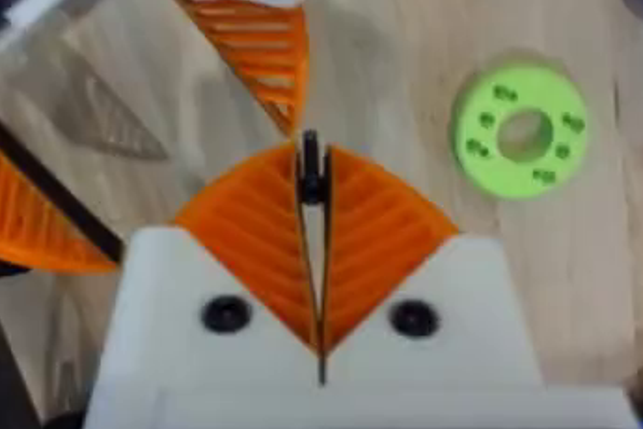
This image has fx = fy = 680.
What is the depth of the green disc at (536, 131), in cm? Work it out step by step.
Actual size ≈ 8.9 cm
Edges: (453, 131), (588, 131)
Size in pixels = 588 − 453 = 135 px
Distance = focal length × actual size / size in pixels = 680 × 8.9 / 135 = 44.8 cm
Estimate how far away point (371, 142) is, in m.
0.454
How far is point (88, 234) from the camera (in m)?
0.284
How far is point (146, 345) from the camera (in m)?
0.132
